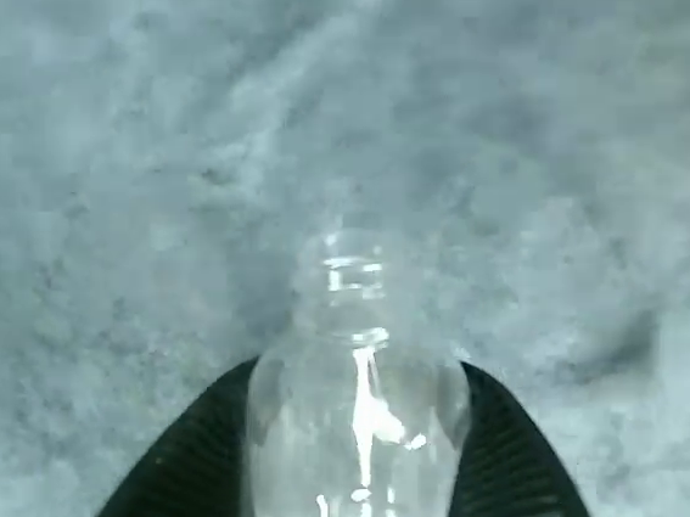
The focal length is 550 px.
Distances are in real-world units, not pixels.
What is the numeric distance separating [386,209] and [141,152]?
4.7cm

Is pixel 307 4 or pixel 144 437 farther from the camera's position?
pixel 144 437

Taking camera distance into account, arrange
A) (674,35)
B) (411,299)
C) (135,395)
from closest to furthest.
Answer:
(674,35), (411,299), (135,395)

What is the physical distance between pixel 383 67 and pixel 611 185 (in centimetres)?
4.7

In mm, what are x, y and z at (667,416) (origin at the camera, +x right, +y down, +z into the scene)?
(73, 36, 120)

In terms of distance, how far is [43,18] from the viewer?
0.322 feet

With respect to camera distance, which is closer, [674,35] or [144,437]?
[674,35]

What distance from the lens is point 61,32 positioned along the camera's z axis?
99 millimetres

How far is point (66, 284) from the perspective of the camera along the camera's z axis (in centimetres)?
12.0

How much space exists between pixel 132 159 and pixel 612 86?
0.289ft

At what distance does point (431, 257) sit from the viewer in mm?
110

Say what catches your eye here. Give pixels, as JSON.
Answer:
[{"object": "clear bottle", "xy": [353, 405]}]

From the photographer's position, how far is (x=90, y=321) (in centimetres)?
12.3

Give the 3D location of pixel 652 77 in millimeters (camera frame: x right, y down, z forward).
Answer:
(52, -31, 92)

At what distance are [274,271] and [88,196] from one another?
0.039 m

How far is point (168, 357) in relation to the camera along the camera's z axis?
0.125 meters

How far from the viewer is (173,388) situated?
129 mm

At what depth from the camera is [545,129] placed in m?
0.097
